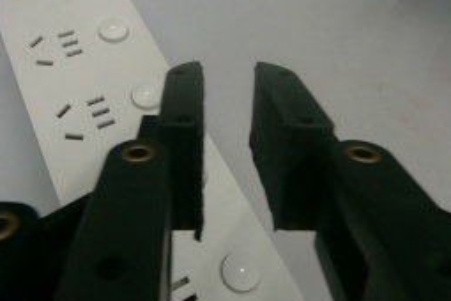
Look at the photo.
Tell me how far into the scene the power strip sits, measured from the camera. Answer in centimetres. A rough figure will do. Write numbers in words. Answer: Eighteen centimetres
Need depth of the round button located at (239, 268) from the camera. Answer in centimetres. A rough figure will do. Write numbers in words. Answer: Fourteen centimetres
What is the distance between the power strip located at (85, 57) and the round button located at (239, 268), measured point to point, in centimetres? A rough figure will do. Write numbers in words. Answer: Twelve centimetres
